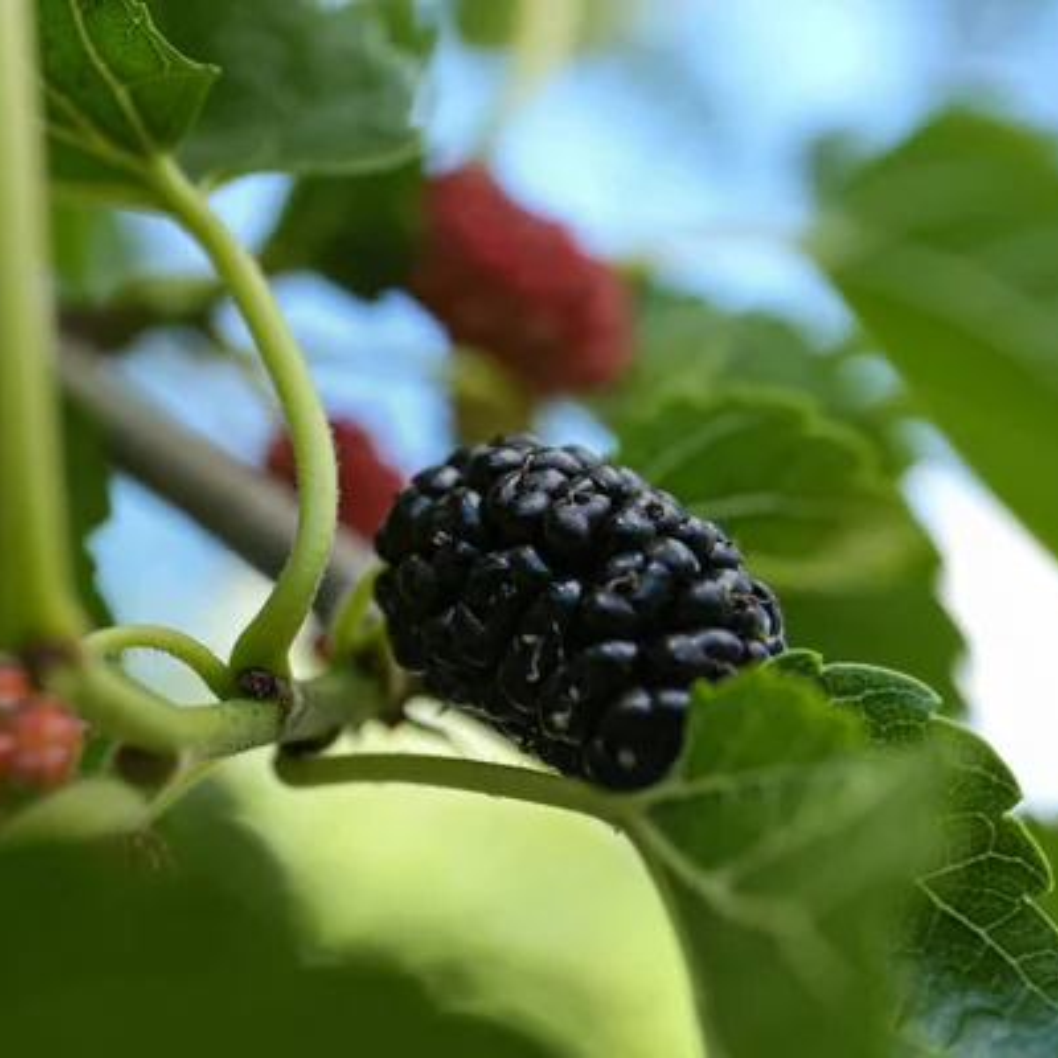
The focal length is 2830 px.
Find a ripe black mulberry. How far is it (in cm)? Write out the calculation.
Position in the image: (567, 604)
Opposite edges: (387, 519), (720, 678)
Apparent span = √((720 - 387)² + (678 - 519)²) = 369 px
Real span ≈ 1.9 cm
Depth = focal length × real span / apparent span = 2830 × 1.9 / 369 = 14.6 cm
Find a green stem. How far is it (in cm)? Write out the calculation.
Position in the image: (294, 413)
Opposite edges: (167, 160), (289, 673)
Apparent span = √((289 - 167)² + (673 - 160)²) = 527 px
Real span ≈ 2.7 cm
Depth = focal length × real span / apparent span = 2830 × 2.7 / 527 = 14.5 cm
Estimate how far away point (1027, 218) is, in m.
0.276
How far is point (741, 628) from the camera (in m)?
0.143
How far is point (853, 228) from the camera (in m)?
0.283
